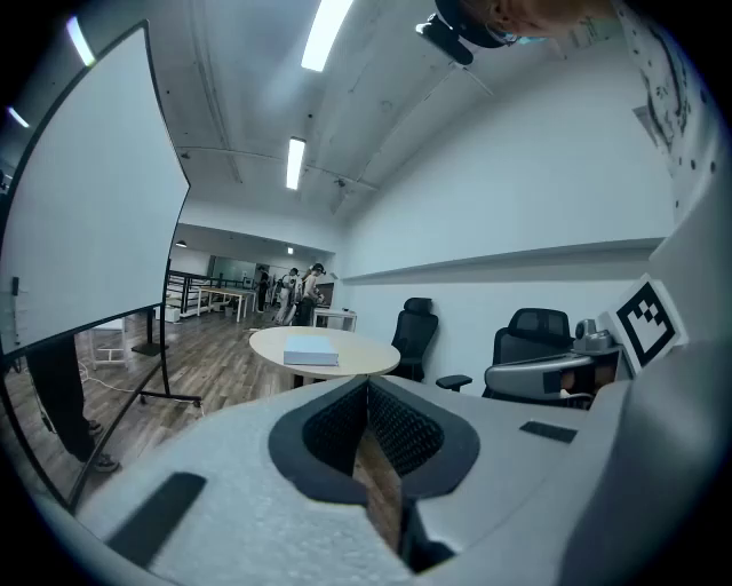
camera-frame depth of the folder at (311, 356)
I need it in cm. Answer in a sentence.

The folder at (311, 356) has a depth from the camera of 72.2 cm.

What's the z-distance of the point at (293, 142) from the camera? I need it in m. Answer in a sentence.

The depth of the point at (293, 142) is 1.675 m.

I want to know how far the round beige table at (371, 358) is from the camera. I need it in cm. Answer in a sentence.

The distance from the camera to the round beige table at (371, 358) is 94.8 cm.

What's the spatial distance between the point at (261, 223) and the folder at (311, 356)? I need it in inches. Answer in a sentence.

The distance from the point at (261, 223) to the folder at (311, 356) is 156.3 in.

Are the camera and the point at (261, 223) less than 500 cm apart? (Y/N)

Y

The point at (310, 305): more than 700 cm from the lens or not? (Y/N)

N

